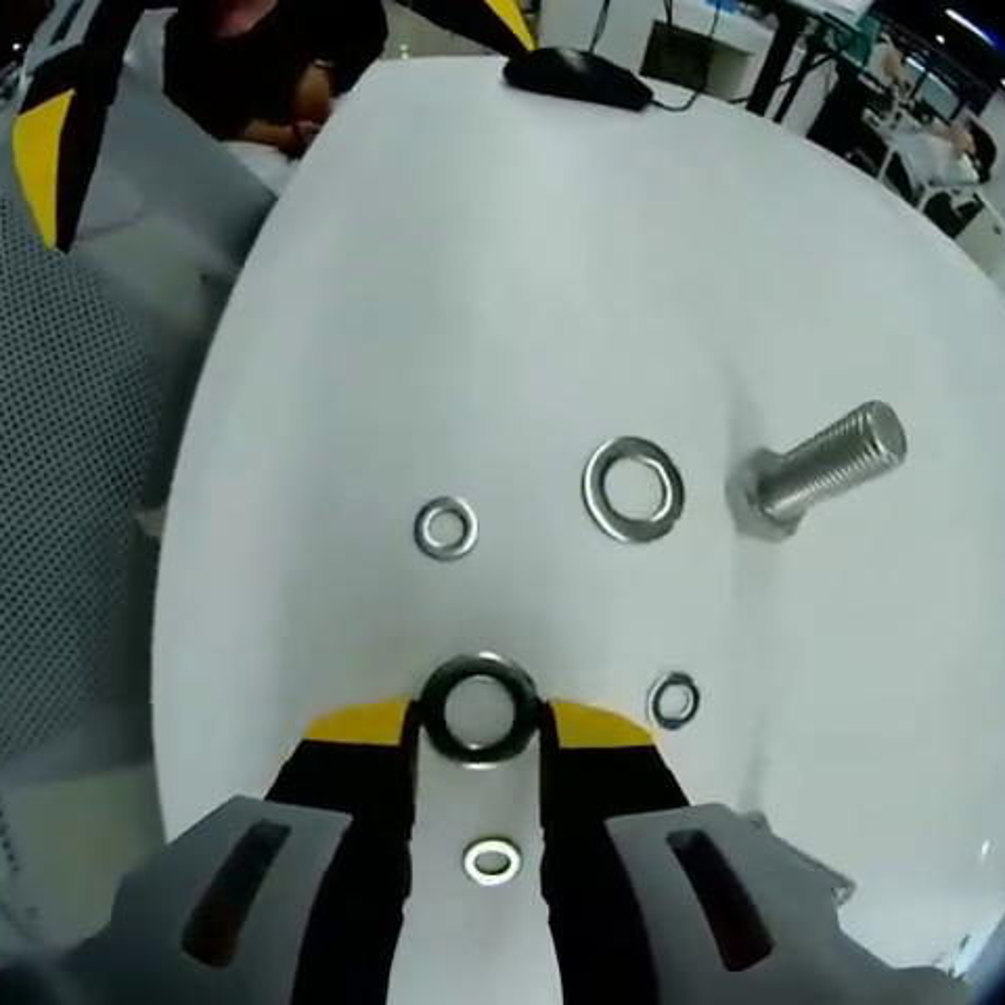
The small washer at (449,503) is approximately 19 millimetres in width.
